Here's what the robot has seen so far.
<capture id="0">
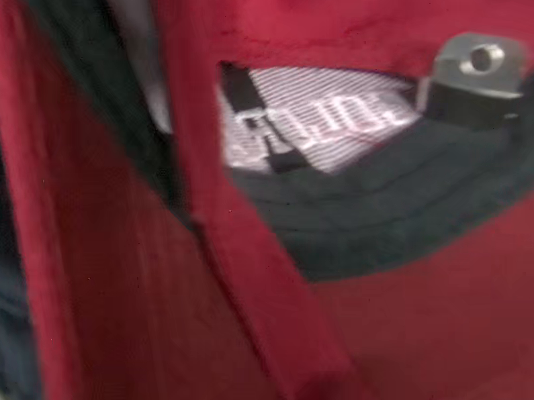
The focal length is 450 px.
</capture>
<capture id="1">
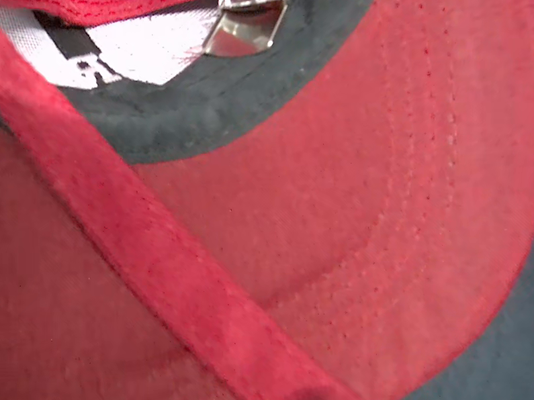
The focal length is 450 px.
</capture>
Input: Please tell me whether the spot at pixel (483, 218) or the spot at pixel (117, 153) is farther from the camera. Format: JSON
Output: {"value": "spot at pixel (483, 218)"}
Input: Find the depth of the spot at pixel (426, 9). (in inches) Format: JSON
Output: {"value_in": 5.3}
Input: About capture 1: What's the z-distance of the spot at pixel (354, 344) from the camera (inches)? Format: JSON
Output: {"value_in": 4.9}
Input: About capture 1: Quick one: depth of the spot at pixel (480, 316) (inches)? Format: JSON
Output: {"value_in": 5.7}
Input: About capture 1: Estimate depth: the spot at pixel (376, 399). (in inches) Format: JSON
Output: {"value_in": 5.0}
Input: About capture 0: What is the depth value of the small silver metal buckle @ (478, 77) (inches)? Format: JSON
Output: {"value_in": 5.7}
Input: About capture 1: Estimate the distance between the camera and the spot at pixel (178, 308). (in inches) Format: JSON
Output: {"value_in": 3.9}
